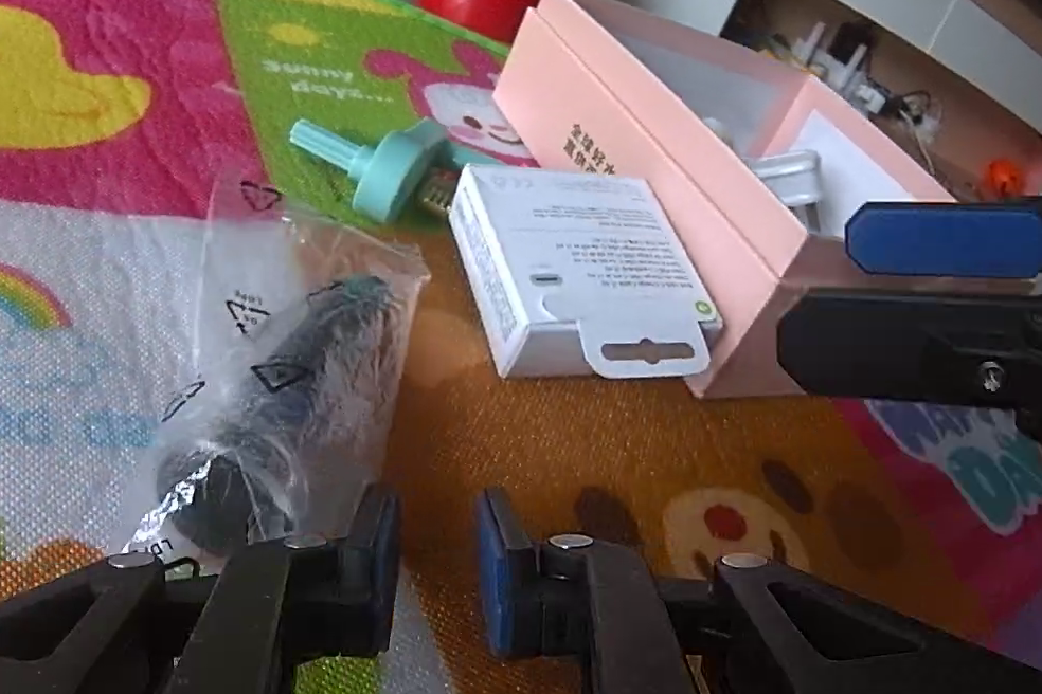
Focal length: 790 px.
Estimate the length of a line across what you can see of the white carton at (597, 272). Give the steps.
True size ≈ 7.5 cm
Edge pixels: (465, 271), (695, 273)
Apparent size = √((695 − 465)² + (273 − 271)²) = 230 px
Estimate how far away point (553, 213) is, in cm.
24.9
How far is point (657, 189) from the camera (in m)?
0.27
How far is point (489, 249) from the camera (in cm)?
23.6
